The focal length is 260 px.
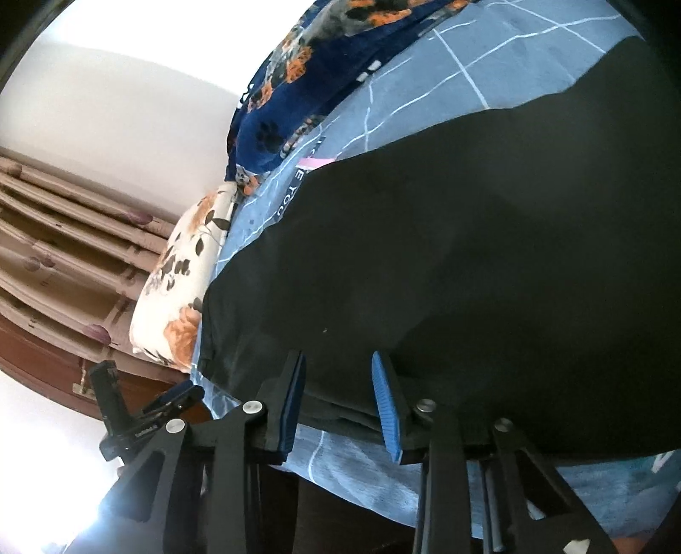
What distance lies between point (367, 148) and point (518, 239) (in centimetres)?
18.9

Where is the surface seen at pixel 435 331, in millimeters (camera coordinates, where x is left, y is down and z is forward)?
(-44, 19, 112)

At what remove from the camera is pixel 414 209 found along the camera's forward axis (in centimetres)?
14.4

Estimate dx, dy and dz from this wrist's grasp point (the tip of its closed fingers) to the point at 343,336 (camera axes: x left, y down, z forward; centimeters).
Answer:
(-0.1, -0.8, 2.7)

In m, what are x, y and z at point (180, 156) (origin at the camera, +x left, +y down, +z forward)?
(0.557, -0.465, 0.710)

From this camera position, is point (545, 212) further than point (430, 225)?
No

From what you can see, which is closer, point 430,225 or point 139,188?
point 430,225

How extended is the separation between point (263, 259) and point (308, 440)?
0.632ft

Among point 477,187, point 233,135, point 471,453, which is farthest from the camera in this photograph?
point 233,135

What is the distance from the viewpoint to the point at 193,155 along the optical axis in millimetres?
709

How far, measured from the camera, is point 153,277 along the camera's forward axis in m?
0.769

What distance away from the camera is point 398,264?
0.465ft

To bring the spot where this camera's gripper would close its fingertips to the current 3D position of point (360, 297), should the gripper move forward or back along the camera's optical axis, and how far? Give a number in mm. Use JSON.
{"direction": "forward", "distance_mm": 27}

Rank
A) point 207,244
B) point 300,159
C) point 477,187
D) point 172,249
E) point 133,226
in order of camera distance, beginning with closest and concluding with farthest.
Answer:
point 477,187 < point 300,159 < point 207,244 < point 172,249 < point 133,226

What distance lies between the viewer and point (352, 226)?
0.603 feet

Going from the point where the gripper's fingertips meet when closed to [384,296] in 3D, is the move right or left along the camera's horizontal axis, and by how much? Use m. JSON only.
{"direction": "right", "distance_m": 0.024}

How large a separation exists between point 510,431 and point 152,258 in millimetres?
1240

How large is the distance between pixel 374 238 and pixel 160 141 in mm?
916

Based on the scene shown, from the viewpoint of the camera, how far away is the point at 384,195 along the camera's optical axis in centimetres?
16.7

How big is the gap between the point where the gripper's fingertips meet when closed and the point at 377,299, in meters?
0.040

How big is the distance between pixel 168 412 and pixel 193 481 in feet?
0.788

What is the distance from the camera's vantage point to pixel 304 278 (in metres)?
0.208

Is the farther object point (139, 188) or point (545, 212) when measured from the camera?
point (139, 188)

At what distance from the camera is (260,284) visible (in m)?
0.269

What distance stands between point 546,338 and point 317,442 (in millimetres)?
142

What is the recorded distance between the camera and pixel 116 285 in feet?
2.618

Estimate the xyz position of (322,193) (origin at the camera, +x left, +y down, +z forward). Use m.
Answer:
(0.015, -0.090, 0.234)
